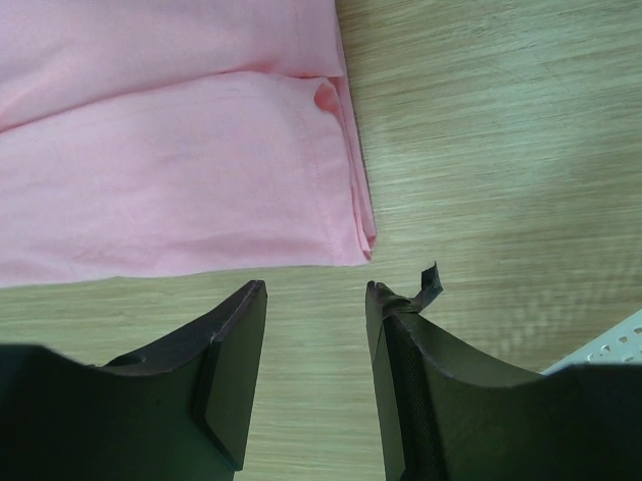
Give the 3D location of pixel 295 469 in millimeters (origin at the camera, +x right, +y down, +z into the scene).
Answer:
(-27, 239, 414)

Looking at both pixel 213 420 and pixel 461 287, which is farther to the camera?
pixel 461 287

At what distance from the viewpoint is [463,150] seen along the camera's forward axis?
0.193 meters

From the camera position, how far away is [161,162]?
0.740 ft

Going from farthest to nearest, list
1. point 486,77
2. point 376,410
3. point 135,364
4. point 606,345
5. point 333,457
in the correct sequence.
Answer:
1. point 333,457
2. point 376,410
3. point 606,345
4. point 486,77
5. point 135,364

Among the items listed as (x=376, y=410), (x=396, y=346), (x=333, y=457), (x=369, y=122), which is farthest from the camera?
(x=333, y=457)

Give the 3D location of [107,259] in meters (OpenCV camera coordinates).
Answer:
(-0.150, 0.013, 0.279)

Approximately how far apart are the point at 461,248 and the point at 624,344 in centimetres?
11.2

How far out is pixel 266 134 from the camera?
0.203 m

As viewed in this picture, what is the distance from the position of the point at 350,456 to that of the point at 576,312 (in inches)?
9.86

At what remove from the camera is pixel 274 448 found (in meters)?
0.398

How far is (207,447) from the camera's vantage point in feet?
0.254

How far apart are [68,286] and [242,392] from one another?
26.8 centimetres

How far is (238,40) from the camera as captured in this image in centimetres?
18.0

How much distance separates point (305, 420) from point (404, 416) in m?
0.300

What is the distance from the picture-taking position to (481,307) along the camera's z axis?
0.807 feet

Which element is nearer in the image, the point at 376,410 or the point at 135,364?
the point at 135,364

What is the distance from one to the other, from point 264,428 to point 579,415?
38.8 centimetres

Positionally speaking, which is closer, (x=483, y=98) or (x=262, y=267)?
(x=483, y=98)

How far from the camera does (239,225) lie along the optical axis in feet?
0.788

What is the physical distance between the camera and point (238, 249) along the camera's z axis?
0.250m

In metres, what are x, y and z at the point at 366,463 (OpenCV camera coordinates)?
(0.044, 0.214, 0.381)

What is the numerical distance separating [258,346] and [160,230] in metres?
0.152
